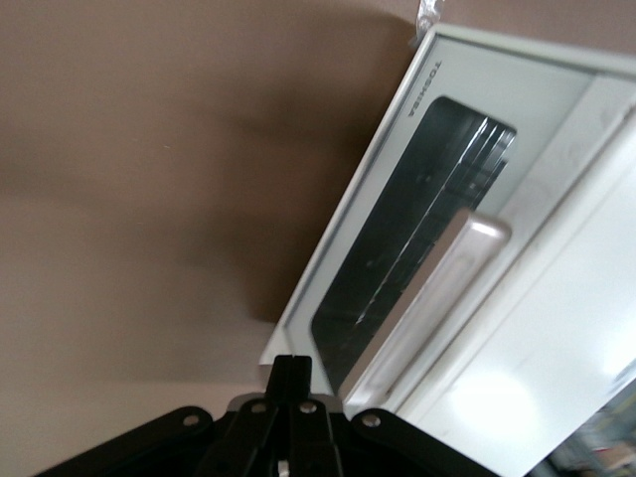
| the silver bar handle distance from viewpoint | 19.0 cm |
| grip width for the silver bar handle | 2.5 cm |
